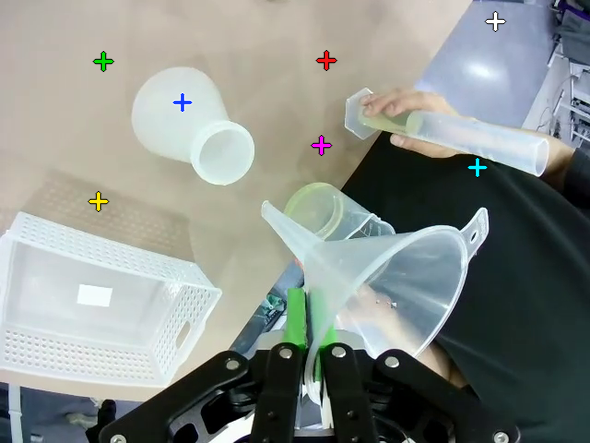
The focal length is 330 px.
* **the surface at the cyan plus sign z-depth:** 44.1 centimeters.
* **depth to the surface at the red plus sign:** 42.1 centimeters.
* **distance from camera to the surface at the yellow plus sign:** 35.0 centimeters.
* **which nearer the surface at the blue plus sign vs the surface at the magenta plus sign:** The surface at the blue plus sign.
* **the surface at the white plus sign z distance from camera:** 166.3 centimeters.
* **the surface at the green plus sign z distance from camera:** 27.8 centimeters.
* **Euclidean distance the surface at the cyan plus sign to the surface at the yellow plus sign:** 51.6 centimeters.
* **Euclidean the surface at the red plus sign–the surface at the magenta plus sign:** 12.8 centimeters.
